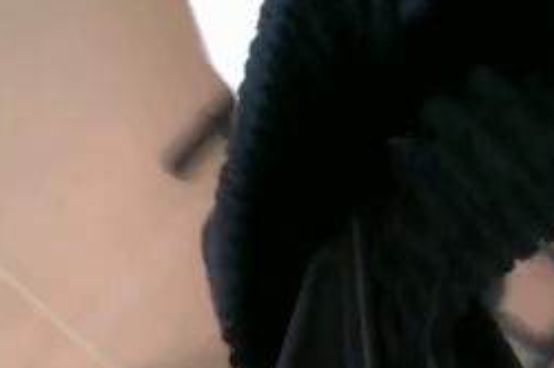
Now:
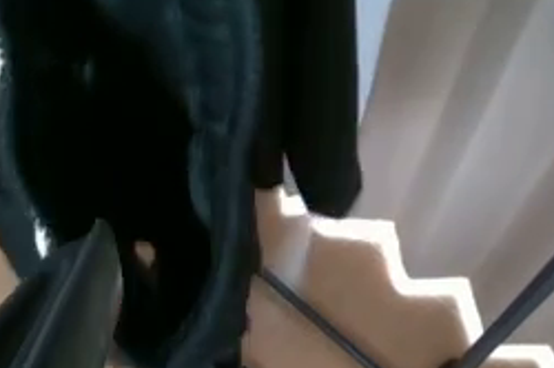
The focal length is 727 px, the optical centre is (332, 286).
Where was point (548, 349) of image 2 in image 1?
out of view
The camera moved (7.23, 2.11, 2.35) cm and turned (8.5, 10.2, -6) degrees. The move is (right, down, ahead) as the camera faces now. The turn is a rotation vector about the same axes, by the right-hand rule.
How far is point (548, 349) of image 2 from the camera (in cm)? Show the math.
Match in image 1: out of view, so can't triangulate
Depth by eye ≈ 132.3 cm
